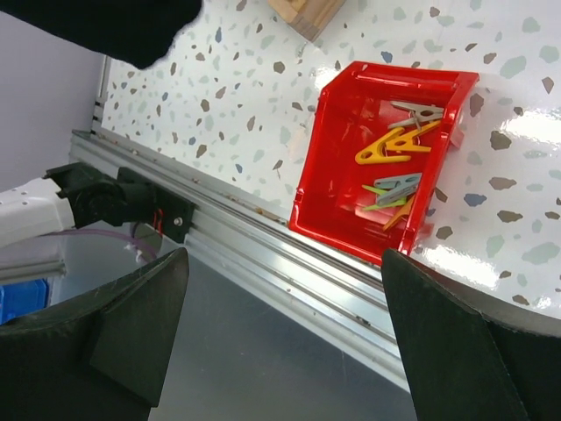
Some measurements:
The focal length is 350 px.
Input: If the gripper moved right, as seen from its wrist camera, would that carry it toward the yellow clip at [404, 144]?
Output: Yes.
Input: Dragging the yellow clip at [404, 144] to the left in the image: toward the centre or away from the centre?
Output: Toward the centre.
